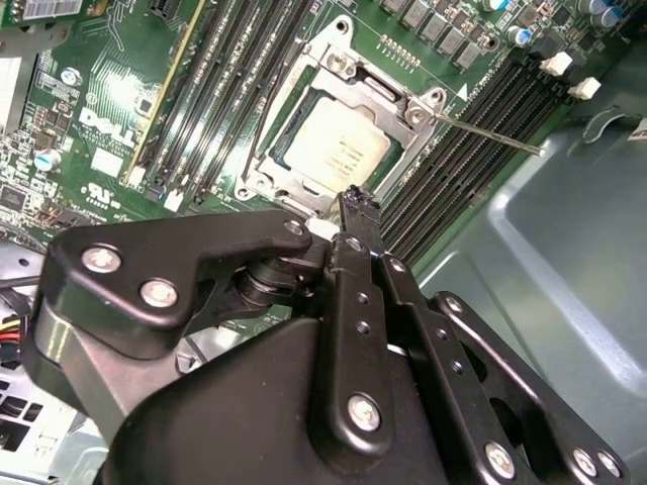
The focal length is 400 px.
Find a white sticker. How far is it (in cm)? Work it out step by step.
Position in the image: (106, 162)
Endpoints: (93, 157), (121, 168)
Size in pixels = sqrt((121 - 93)**2 + (168 - 157)**2) = 30 px
Real size ~ 1.4 cm
Distance from the camera = focal length * real size / size in pixels = 400 * 1.4 / 30 = 18.7 cm
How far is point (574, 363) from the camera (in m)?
0.146
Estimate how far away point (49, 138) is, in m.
0.190
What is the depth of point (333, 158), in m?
0.199
